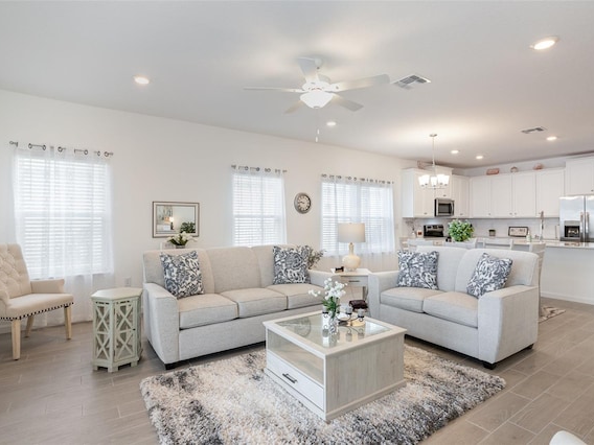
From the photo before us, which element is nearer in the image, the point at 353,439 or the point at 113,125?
the point at 353,439

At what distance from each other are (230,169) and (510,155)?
605 centimetres

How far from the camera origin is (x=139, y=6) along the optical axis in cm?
227

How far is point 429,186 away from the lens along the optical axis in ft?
21.9

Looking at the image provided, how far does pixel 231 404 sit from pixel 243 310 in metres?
1.08

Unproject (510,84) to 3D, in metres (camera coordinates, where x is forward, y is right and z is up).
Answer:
(3.47, 2.25, 1.46)

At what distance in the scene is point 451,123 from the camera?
490 cm

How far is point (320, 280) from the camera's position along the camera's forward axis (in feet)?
13.5

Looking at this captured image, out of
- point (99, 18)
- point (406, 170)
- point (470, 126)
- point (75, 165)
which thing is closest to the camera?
point (99, 18)

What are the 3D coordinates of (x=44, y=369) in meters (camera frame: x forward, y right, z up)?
(2.93, -2.23, -1.30)

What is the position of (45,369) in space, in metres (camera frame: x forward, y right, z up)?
(2.93, -2.22, -1.30)

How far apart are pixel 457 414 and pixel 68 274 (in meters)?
4.38

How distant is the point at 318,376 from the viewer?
231cm

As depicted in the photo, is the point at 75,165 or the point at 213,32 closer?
the point at 213,32

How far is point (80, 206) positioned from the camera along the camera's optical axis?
4.18 meters

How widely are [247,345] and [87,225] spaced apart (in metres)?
2.60

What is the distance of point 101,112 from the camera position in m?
4.34

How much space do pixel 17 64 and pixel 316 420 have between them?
4.05 metres

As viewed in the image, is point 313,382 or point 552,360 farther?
point 552,360

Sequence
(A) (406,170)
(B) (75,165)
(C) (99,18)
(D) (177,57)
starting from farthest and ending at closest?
(A) (406,170), (B) (75,165), (D) (177,57), (C) (99,18)

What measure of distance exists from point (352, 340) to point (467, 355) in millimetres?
1497

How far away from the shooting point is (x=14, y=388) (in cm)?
259

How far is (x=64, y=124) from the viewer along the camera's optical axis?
4.12 m
